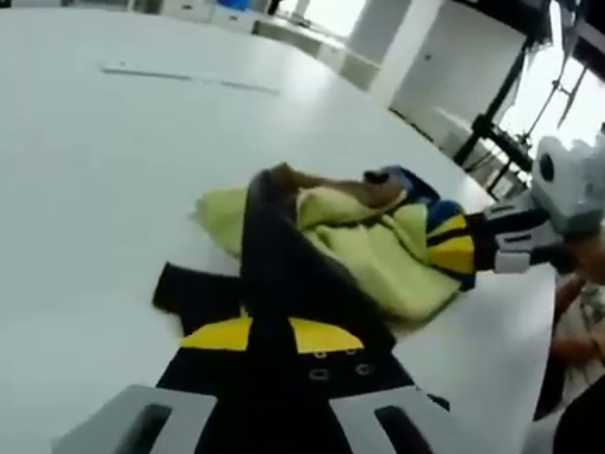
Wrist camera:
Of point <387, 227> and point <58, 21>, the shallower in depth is point <387, 227>.
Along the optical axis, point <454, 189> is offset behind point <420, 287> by 27.8 centimetres.
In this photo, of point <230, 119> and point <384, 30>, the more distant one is point <384, 30>.
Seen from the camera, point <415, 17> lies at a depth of 312.1 centimetres.
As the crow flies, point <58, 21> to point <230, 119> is 55.8 centimetres.
